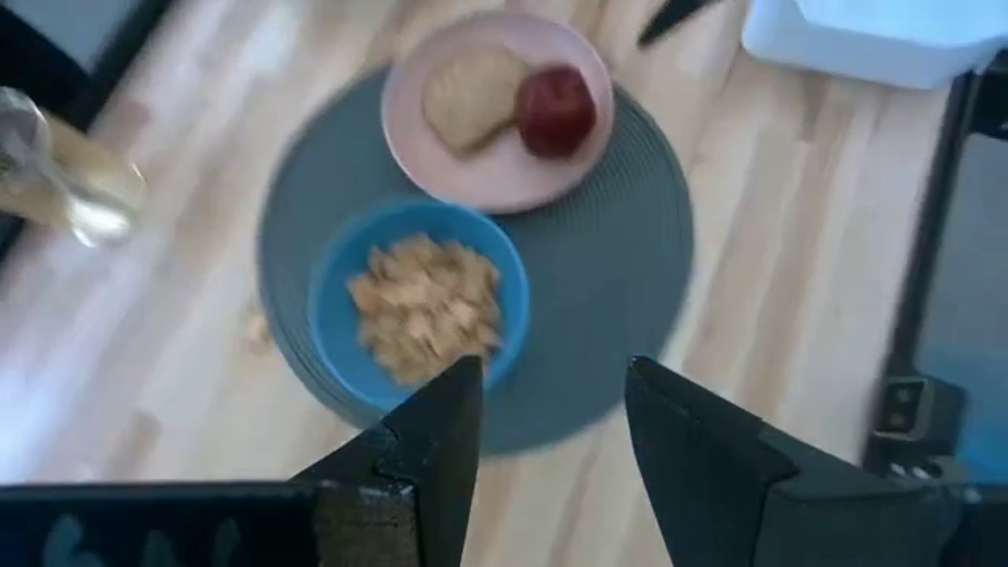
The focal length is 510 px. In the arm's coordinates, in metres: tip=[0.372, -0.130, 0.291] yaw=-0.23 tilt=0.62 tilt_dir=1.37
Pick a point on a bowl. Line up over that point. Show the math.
Bowl: at (419, 300)
Spot straight below the gripper: (534, 417)
Offset right in the picture ≈ -0.083 m
Offset up in the picture ≈ 0.083 m
Picture right, in the arm's axes = (cos(yaw), sin(yaw)) = (cos(-0.23), sin(-0.23)) = (0.974, -0.228)
Picture up, in the arm's axes = (-sin(yaw), cos(yaw)) = (0.228, 0.974)
Move = offset right · picture right + offset up · picture up = -0.083 · (0.974, -0.228) + 0.083 · (0.228, 0.974) = (-0.062, 0.100) m
Target = tip + move = (0.372, -0.130) + (-0.062, 0.100) = (0.310, -0.030) m
Distance to move = √((-0.062)² + 0.100²) = 0.118 m
Lined up before moving (within 0.02 m)? 0.118 ≥ 0.02, so no
